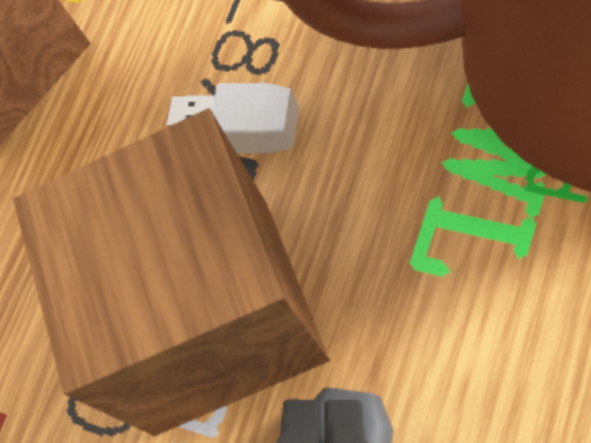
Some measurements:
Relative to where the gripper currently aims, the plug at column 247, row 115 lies 1.8 cm to the left and 5.4 cm up.
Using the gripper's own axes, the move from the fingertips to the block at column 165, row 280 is 2.9 cm to the left, 2.9 cm up and 0.2 cm back.
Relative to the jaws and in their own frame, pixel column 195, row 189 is 2.4 cm to the left, 4.4 cm up and 0.8 cm forward.
